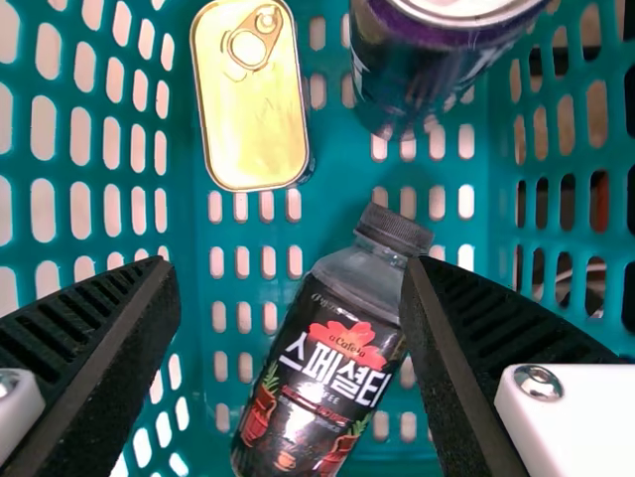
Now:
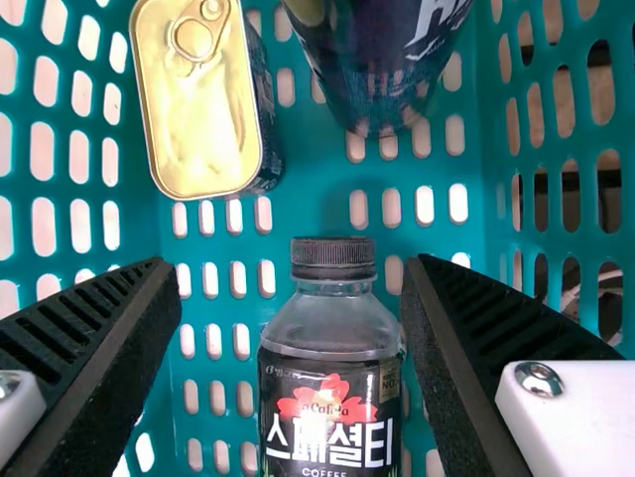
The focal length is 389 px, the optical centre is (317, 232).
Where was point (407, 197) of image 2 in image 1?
[422, 194]
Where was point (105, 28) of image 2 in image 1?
[158, 29]
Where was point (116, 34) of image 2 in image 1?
[166, 35]
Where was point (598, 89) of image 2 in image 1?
[593, 119]
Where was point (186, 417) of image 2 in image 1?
[215, 384]
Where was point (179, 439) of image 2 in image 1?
[208, 403]
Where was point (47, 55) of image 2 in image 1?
[116, 56]
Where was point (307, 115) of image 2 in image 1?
[336, 117]
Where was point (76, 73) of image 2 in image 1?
[136, 71]
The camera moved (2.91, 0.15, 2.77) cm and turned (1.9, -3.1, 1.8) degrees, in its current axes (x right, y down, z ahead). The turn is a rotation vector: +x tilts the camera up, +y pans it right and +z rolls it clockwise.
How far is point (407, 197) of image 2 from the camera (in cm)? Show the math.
Same point in image 1: (422, 194)
Lens distortion: small
With the camera's turn undone = (422, 194) rotated by (-1.9, 3.1, -1.8) degrees = (444, 203)
Shift in x = 444 - 407 = 37 px
Pixels from centre = 444 - 317 = 127 px
Depth = (focal length · move right - pixels from centre · move ahead) / shift = (389 · 2.91 - 127 · 2.77) / 37 = (1131.99 - 351.79) / 37 = 780.2 / 37 = 21.1 cm
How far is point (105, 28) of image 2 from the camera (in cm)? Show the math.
Same point in image 1: (158, 29)
Lens distortion: small
With the camera's turn undone = (158, 29) rotated by (-1.9, 3.1, -1.8) degrees = (179, 54)
Shift in x = 179 - 105 = 74 px
Pixels from centre = 179 - 317 = -138 px
Depth = (focal length · move right - pixels from centre · move ahead) / shift = (389 · 2.91 - (-138) · 2.77) / 74 = (1131.99 - (-382.26)) / 74 = 1514.25 / 74 = 20.5 cm
